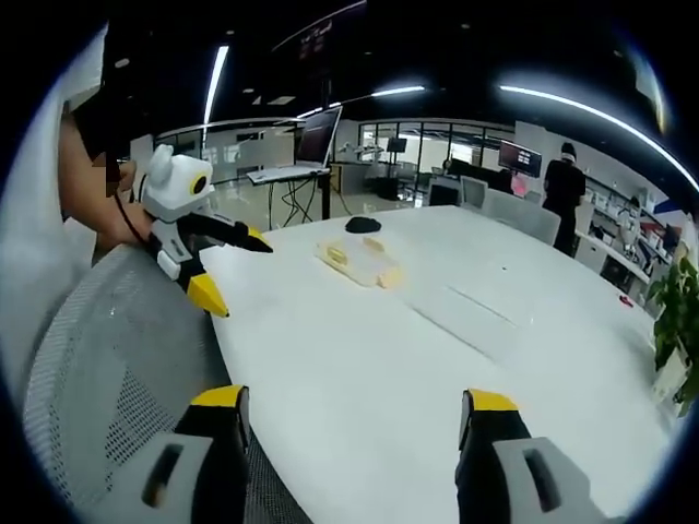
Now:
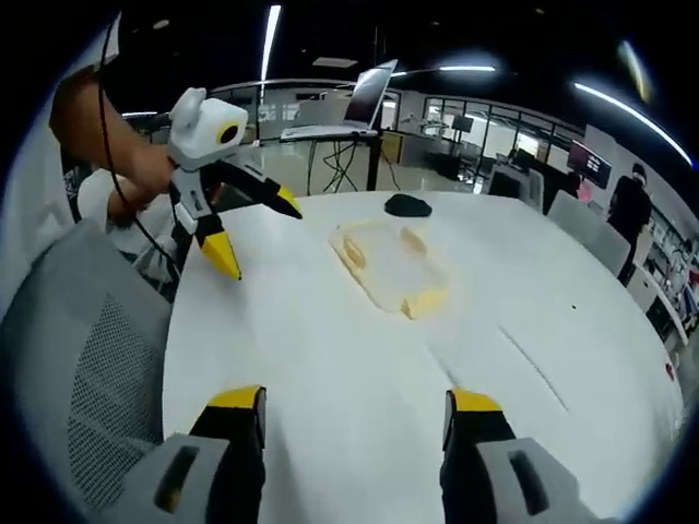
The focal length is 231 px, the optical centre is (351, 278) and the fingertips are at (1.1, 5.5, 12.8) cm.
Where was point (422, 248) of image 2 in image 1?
[381, 247]
